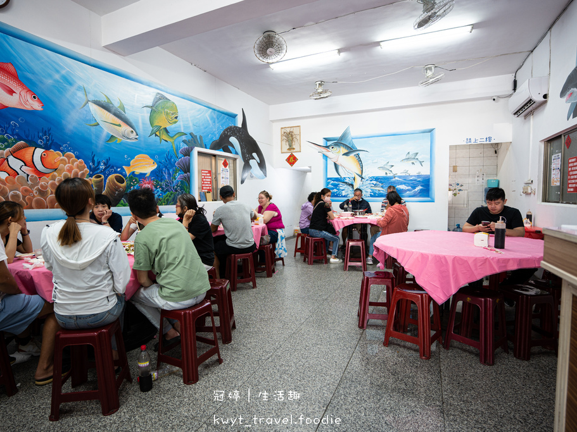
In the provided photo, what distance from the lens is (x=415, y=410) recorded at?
1.84m

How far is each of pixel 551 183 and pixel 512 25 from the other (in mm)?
2232

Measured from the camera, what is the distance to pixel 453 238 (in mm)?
2956

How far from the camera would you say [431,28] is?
443cm

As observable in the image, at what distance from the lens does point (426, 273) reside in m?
2.36

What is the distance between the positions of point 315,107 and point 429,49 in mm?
3042

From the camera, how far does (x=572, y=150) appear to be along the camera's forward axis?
389 cm

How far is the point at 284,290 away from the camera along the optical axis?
13.4 ft

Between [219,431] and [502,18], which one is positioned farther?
[502,18]

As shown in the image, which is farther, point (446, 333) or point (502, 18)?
point (502, 18)

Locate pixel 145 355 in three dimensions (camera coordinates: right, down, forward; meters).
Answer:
(-0.92, 0.90, 1.99)

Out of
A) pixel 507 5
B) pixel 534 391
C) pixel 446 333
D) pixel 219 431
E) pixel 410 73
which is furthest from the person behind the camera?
pixel 410 73

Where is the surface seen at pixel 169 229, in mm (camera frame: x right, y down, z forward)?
(-823, 91, 2135)

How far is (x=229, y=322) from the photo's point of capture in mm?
2710

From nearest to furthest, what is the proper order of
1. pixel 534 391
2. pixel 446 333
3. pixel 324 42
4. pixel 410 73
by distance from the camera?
pixel 534 391 → pixel 446 333 → pixel 324 42 → pixel 410 73

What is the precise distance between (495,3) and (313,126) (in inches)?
173

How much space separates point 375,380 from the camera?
2.13 m

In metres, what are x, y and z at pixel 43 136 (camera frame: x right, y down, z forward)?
(-2.60, -0.84, 3.23)

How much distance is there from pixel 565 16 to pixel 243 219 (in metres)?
4.66

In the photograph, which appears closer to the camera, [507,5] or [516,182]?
[507,5]

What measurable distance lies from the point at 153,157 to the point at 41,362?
312 centimetres

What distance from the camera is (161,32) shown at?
3629mm

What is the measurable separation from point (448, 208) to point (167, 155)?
5.96 meters
